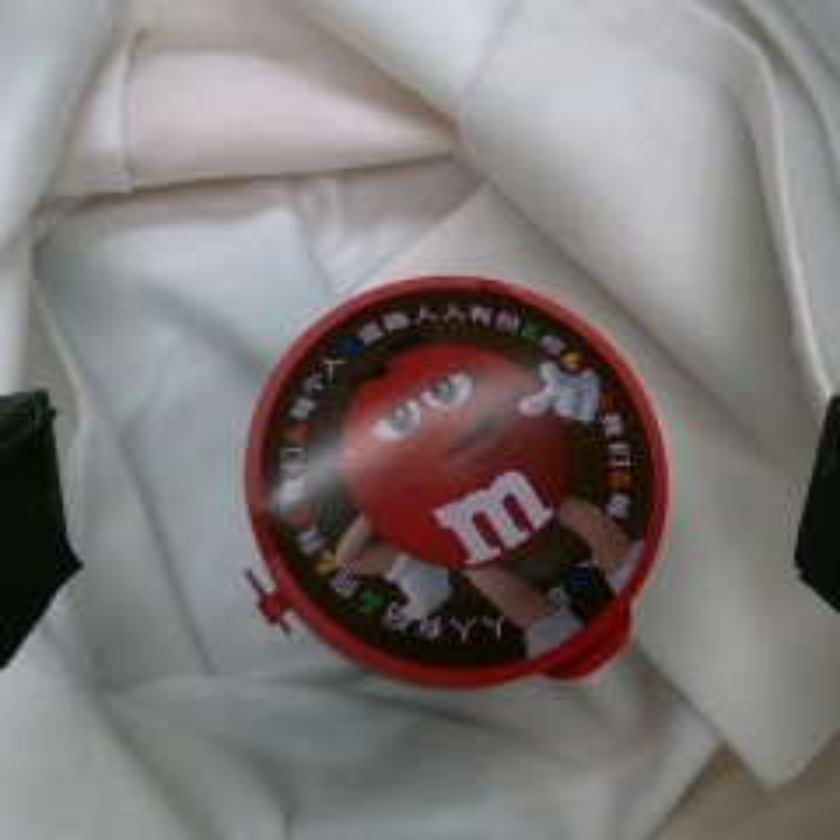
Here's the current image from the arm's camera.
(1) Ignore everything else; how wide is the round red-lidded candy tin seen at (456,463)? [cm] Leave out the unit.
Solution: 6.4
